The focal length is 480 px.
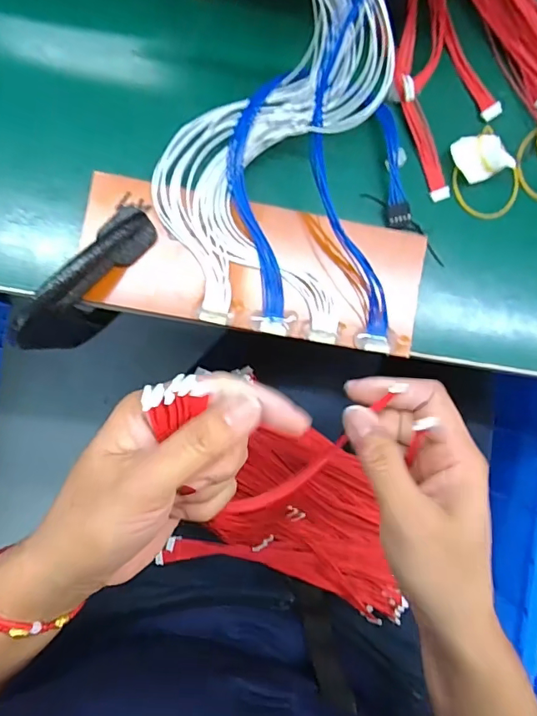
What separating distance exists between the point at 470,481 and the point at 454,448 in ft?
0.059

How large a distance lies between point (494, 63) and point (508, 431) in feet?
1.703

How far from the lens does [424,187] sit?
0.293 m

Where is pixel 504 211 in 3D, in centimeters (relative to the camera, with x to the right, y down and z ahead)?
(14.6, -9.1, 29.7)

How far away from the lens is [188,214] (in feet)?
0.889

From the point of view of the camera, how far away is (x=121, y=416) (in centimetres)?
23.2

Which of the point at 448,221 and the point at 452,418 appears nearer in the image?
the point at 452,418

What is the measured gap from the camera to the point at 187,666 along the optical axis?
0.274 meters

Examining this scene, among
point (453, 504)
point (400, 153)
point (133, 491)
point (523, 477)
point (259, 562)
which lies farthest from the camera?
point (523, 477)

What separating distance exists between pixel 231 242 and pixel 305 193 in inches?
2.24

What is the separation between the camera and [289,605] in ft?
1.262

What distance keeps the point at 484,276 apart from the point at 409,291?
0.055 metres

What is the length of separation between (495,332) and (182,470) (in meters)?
0.206

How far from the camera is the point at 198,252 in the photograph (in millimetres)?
271

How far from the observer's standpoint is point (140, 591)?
367 mm

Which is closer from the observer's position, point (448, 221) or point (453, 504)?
point (453, 504)

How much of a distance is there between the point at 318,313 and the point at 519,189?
152 mm

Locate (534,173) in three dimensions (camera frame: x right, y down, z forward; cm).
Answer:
(16.7, -11.6, 30.1)

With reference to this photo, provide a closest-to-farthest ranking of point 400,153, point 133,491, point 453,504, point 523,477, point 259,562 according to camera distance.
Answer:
1. point 133,491
2. point 453,504
3. point 400,153
4. point 259,562
5. point 523,477

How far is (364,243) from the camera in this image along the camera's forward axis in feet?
0.968

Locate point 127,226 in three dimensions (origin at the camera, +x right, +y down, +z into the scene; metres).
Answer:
(-0.074, -0.069, 0.254)

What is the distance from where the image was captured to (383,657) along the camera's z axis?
40.2 centimetres

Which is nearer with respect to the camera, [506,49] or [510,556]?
[506,49]
